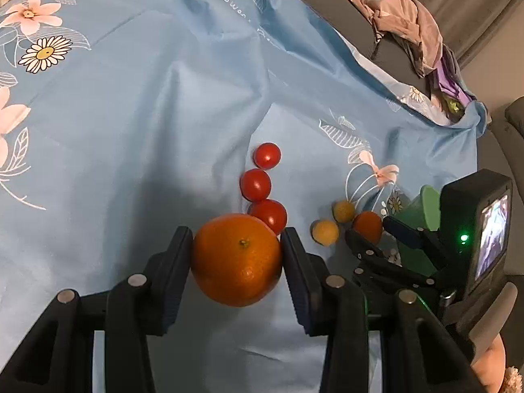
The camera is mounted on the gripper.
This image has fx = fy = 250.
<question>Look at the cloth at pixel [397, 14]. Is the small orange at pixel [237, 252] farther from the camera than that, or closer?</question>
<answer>closer</answer>
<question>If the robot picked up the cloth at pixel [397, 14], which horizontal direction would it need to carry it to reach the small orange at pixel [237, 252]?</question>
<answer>left</answer>
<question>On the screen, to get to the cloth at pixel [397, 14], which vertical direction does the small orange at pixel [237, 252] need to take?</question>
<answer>up</answer>
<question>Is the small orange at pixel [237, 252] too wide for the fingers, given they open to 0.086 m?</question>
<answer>No</answer>
